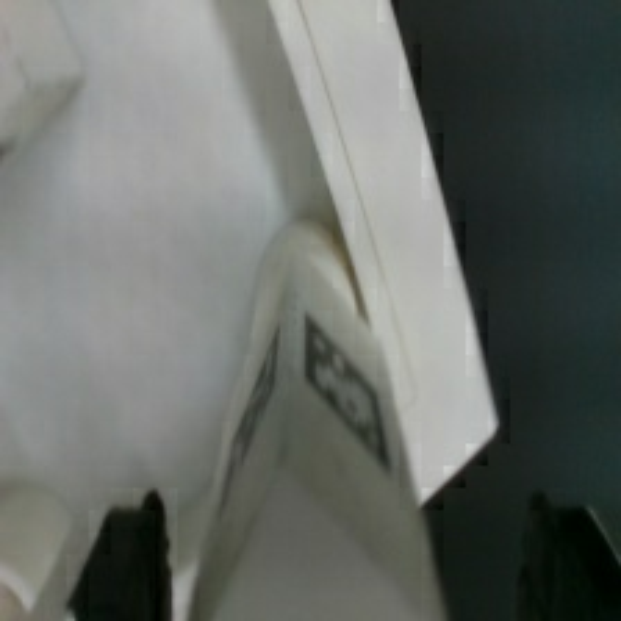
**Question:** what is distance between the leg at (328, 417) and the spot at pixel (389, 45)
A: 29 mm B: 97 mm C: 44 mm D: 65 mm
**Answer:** D: 65 mm

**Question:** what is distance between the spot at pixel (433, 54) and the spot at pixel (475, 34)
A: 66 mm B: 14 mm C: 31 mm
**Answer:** B: 14 mm

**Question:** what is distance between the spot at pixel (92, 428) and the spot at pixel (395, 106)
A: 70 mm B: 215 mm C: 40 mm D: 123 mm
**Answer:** D: 123 mm

